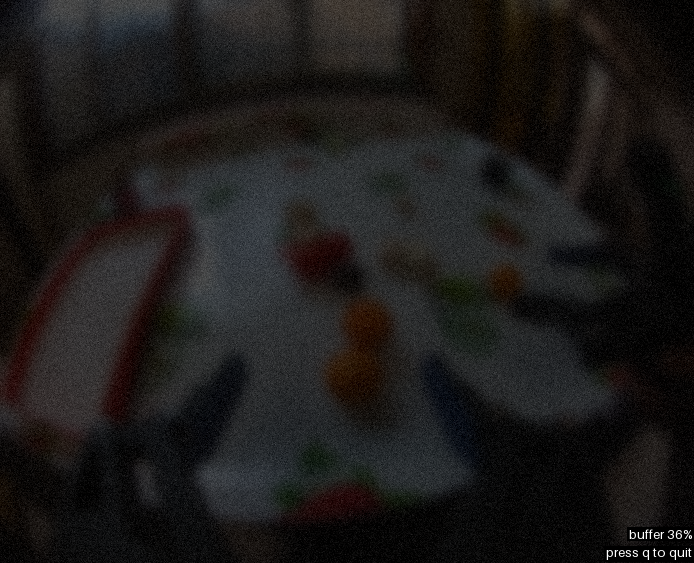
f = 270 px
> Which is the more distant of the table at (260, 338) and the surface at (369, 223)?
The surface at (369, 223), it's more distant.
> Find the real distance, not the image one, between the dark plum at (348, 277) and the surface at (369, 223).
About 12.0 cm, straight-line.
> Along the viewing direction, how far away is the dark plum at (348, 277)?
The camera is 22.2 cm from the dark plum at (348, 277).
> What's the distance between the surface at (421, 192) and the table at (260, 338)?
32.3 cm
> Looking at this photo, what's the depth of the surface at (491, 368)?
It's 17.7 cm away.
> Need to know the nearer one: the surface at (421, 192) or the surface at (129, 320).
The closer one is the surface at (129, 320).
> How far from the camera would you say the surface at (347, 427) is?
Somewhere near 15.3 cm.
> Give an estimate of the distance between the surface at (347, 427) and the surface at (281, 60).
I'd say 171.5 cm.
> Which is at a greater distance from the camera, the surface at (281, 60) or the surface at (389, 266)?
I think the surface at (281, 60).
